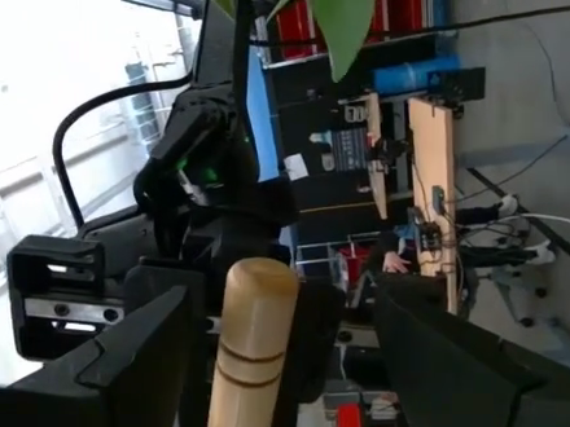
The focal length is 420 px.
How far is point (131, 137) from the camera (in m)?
3.848
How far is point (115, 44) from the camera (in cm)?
353.3
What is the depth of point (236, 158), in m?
0.293
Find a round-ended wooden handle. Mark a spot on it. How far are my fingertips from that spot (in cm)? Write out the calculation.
Where the fingertips would meet: at (287, 309), depth ~ 11.0 cm
Round-ended wooden handle: at (263, 284), depth ~ 9.2 cm
Ahead = object depth - fingertip depth = 9.2 - 11.0 = -1.8 cm
Right of the fingertips ~ -0.7 cm
Down from the fingertips ~ -0.9 cm
Distance = sqrt(ahead**2 + right**2 + down**2) = sqrt((-1.8)**2 + (-0.7)**2 + (-0.9)**2) = 2.1 cm
